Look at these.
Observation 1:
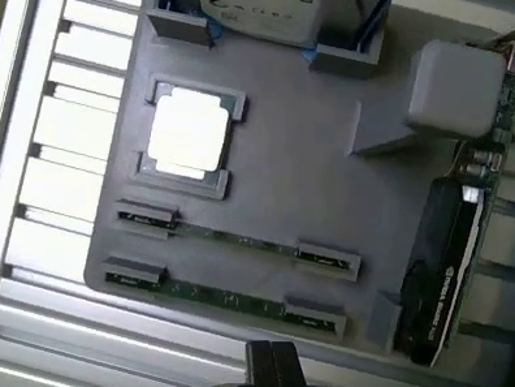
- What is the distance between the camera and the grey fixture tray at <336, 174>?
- roughly 12.3 inches
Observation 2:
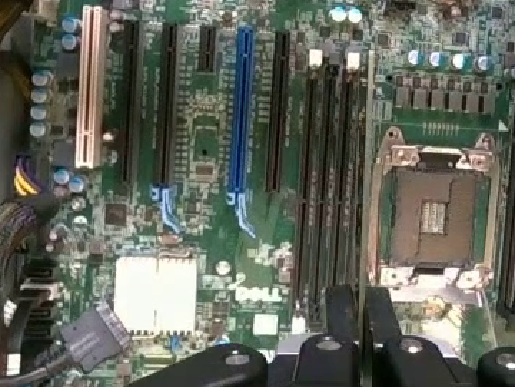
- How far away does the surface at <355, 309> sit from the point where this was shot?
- roughly 5.5 inches
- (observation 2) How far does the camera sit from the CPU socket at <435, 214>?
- roughly 13.0 inches
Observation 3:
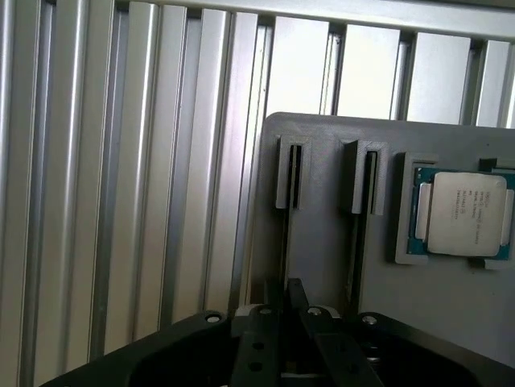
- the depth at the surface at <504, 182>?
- roughly 6.2 inches
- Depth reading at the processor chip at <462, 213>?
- roughly 6.2 inches
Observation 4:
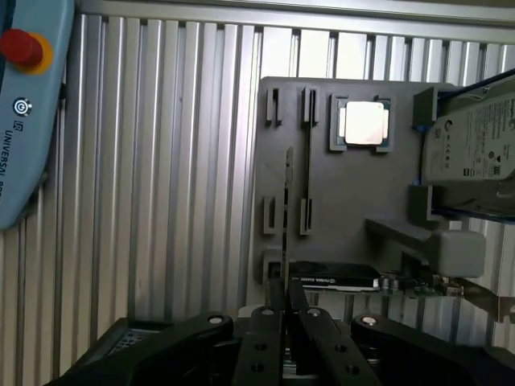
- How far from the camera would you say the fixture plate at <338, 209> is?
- roughly 13.0 inches
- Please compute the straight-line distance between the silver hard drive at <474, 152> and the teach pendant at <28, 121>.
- roughly 15.3 inches
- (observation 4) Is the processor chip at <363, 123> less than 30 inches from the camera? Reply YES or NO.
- YES
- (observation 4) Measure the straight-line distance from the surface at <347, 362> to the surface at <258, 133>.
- roughly 10.9 inches
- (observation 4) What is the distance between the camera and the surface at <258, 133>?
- roughly 13.0 inches
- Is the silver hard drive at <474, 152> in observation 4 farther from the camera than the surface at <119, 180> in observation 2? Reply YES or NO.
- NO
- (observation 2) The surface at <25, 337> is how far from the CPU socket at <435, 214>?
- roughly 9.5 inches
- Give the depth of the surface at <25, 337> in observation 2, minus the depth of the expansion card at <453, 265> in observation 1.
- 3.5 inches
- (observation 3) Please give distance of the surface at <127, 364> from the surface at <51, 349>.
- roughly 5.7 inches
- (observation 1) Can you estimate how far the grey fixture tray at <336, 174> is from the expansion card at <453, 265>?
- roughly 3.7 inches
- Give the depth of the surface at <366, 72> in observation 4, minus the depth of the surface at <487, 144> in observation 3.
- 6.4 inches
